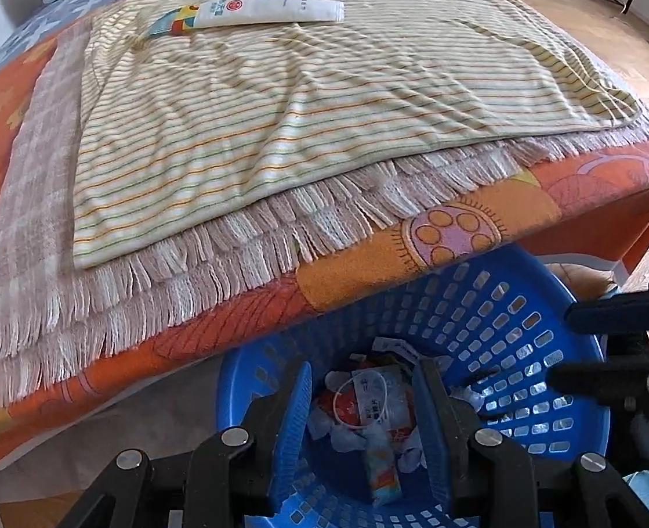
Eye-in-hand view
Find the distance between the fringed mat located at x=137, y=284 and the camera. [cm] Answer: 16.2
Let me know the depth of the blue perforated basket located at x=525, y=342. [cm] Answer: 25.7
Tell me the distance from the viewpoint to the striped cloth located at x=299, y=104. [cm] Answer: 20.5
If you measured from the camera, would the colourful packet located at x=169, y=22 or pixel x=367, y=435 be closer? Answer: colourful packet located at x=169, y=22
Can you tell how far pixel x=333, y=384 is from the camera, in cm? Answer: 40.1
